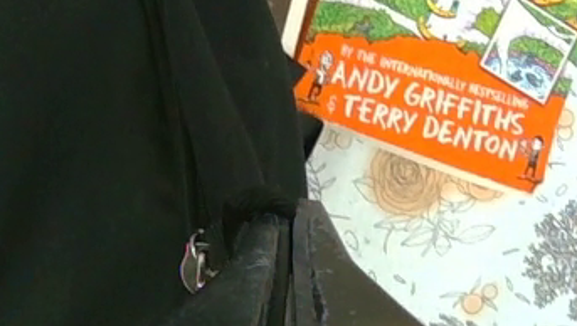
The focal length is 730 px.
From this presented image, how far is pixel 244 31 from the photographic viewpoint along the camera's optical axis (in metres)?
0.256

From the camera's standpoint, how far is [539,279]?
0.382 meters

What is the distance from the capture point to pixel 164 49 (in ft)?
0.805

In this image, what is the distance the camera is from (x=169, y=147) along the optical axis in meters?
0.255

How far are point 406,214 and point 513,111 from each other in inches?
2.87

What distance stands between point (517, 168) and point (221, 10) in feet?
0.529

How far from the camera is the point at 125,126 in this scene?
0.835 feet

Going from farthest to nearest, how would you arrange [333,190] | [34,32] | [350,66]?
1. [333,190]
2. [350,66]
3. [34,32]

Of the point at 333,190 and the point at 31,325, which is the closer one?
the point at 31,325

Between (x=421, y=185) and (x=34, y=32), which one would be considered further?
(x=421, y=185)

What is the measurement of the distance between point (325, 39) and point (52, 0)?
112mm

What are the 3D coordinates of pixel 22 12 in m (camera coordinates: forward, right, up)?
(0.248, -0.091, 0.052)

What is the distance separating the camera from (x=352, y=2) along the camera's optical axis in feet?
1.006

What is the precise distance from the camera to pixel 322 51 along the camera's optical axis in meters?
0.305

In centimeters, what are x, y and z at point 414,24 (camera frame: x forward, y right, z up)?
(31.6, 5.5, 6.1)

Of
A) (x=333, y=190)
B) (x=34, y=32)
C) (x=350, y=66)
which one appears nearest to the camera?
(x=34, y=32)

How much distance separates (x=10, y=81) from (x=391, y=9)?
15.8 cm

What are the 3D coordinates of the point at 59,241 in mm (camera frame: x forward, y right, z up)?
(252, -79, -27)

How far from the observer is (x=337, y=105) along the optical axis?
0.308m

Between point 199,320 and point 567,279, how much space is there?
34.2 cm

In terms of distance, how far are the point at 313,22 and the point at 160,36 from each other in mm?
79

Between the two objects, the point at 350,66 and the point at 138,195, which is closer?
the point at 138,195

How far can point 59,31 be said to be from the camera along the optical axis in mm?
250
